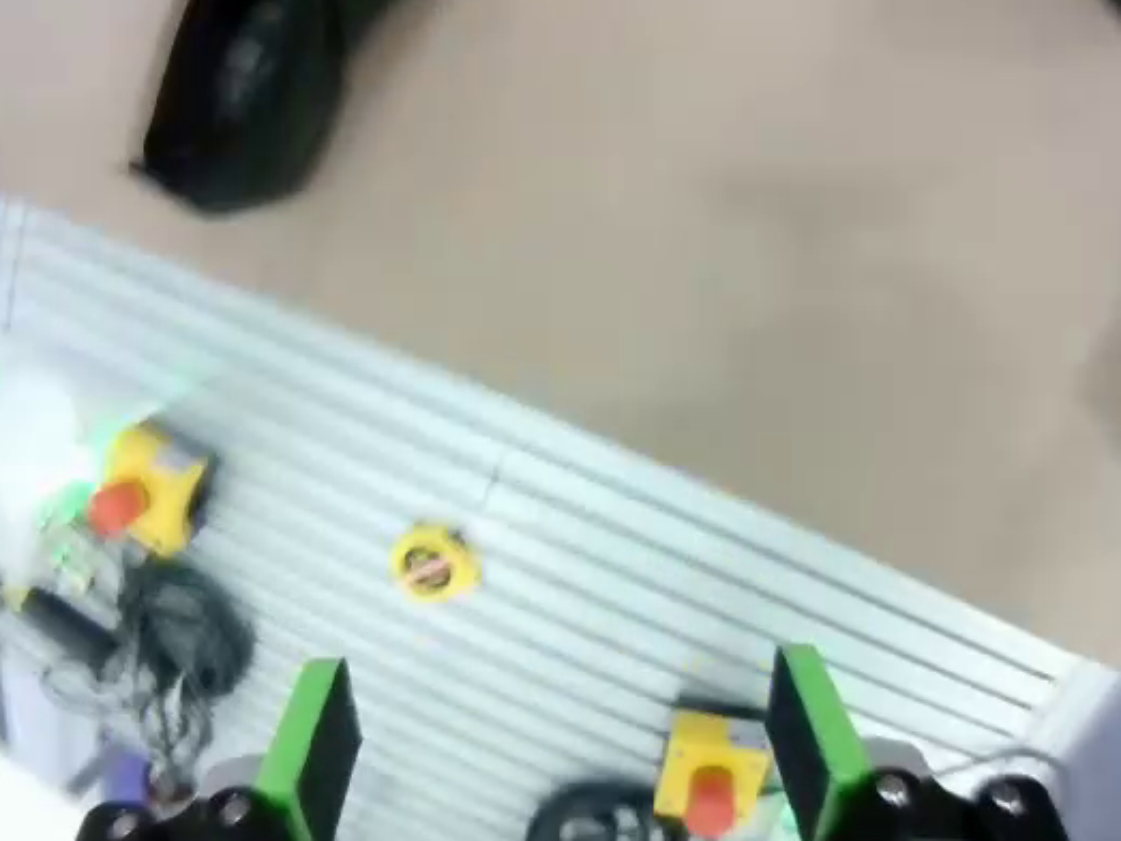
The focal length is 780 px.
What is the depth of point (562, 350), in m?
0.373
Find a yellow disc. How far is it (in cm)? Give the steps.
Location: (431, 561)
Edges: (404, 534), (463, 593)
Apparent size = √((463 - 404)² + (593 - 534)²) = 83 px
Physical size ≈ 6.1 cm
Distance = focal length × physical size / apparent size = 780 × 6.1 / 83 = 57.3 cm
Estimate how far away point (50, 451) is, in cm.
55.9
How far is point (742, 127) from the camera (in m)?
0.322
